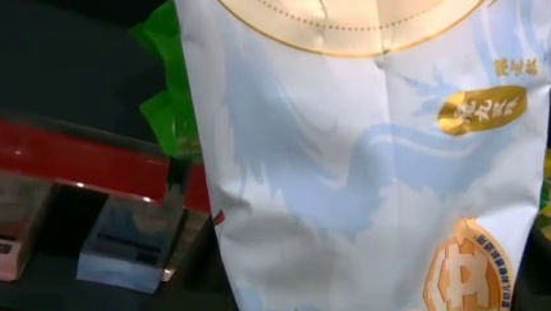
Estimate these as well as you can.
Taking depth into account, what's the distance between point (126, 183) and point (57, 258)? Close to 16.5 in.
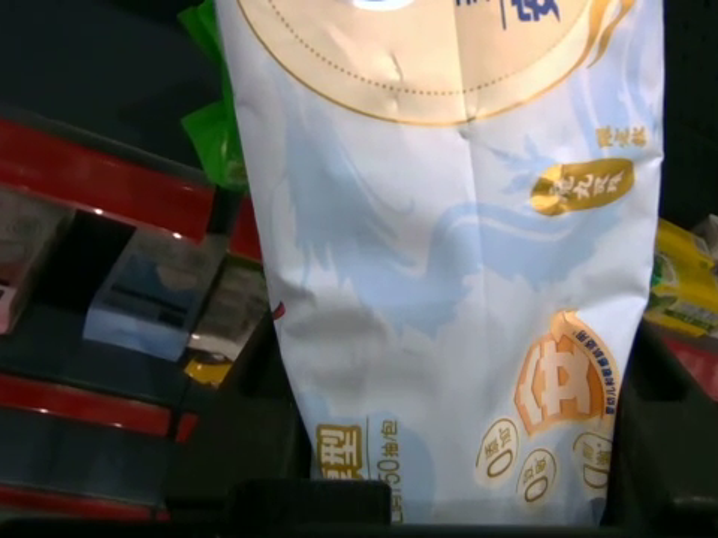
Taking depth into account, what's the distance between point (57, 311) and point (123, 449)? Close to 15.8 in.
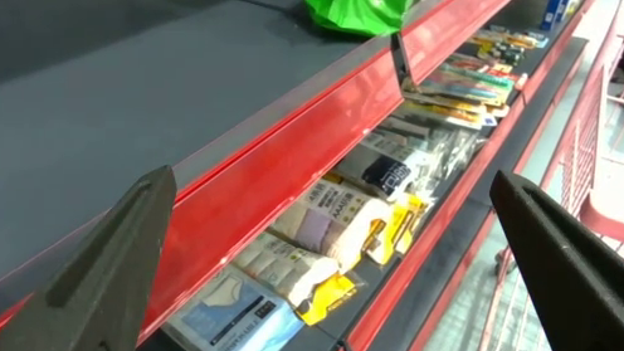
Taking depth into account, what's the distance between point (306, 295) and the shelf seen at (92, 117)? Close to 16.9 in.
